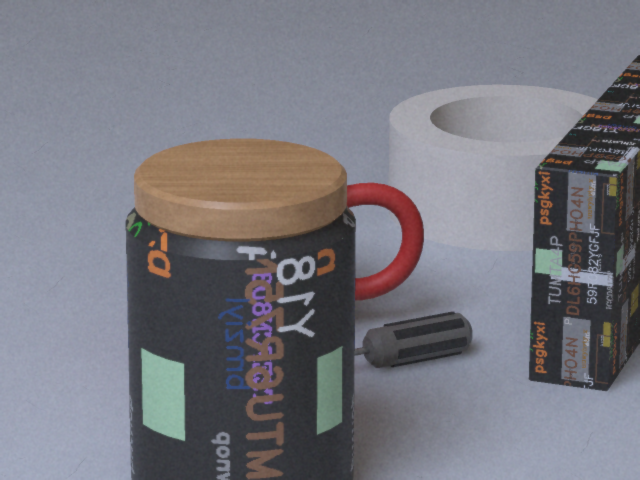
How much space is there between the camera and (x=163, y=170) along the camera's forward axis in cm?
103.8

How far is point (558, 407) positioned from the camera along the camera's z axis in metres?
1.159

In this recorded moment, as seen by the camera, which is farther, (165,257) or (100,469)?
(100,469)

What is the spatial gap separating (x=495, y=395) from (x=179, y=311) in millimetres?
201

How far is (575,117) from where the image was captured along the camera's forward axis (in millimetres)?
1389

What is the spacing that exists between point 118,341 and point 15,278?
0.094 metres

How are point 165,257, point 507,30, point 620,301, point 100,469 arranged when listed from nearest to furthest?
point 165,257 → point 100,469 → point 620,301 → point 507,30

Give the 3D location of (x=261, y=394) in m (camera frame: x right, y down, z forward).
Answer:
(-0.021, 0.056, 1.024)

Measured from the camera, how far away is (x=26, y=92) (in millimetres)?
1577

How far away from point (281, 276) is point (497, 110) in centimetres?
42.2

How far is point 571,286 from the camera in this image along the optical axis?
1165 millimetres

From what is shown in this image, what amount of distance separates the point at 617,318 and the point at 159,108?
444 mm

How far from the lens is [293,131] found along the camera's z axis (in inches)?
59.50

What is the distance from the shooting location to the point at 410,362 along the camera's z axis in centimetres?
120.0

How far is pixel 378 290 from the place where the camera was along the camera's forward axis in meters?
1.233

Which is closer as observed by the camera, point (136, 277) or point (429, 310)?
point (136, 277)

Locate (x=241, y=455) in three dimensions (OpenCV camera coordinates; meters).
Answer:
(-0.029, 0.079, 1.032)
